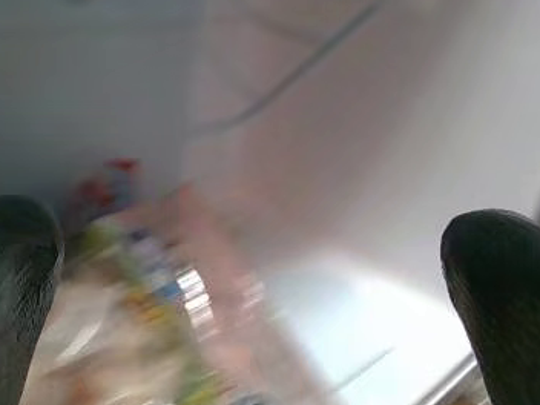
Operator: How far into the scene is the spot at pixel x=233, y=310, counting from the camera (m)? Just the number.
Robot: 0.290
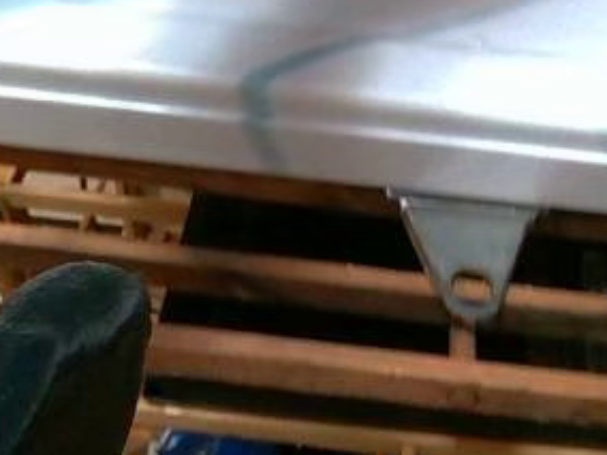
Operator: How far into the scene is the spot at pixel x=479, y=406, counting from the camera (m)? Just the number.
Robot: 0.239
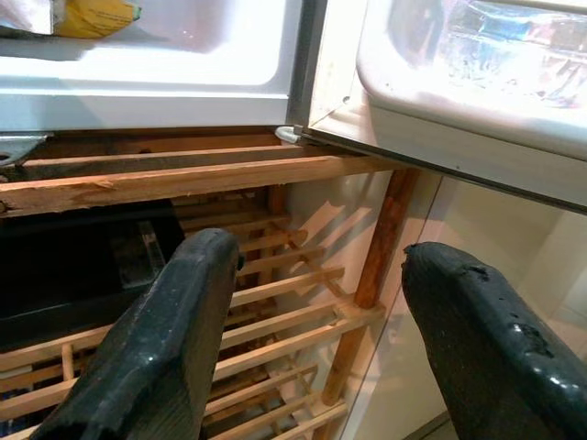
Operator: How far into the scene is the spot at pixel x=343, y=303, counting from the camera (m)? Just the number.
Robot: 0.437
